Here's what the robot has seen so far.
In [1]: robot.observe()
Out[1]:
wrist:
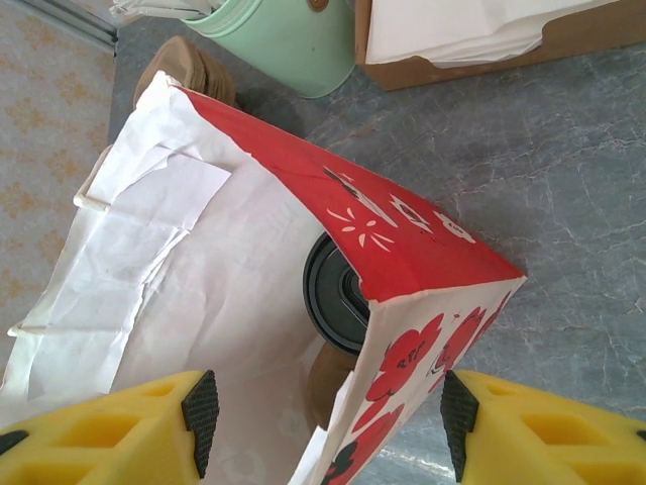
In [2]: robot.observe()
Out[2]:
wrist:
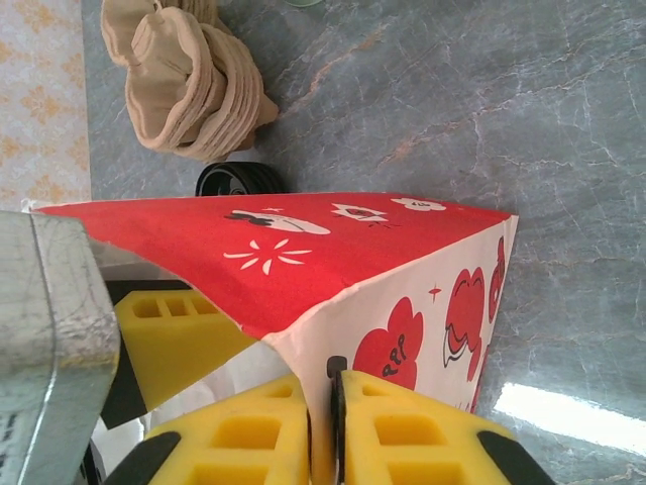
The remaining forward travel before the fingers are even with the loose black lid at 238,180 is 283 mm.
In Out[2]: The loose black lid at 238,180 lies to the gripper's left.
